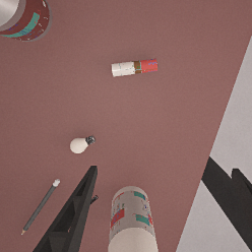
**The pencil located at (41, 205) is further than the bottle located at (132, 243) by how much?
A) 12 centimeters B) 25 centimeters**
A

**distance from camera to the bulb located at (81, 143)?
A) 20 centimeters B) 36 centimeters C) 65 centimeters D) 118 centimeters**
B

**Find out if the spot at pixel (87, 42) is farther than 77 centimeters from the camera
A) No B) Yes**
A

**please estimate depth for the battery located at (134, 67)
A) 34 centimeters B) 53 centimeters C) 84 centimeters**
A

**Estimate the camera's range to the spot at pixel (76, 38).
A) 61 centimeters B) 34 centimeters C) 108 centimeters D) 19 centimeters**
B

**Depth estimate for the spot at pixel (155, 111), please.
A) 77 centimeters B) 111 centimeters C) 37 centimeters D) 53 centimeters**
C

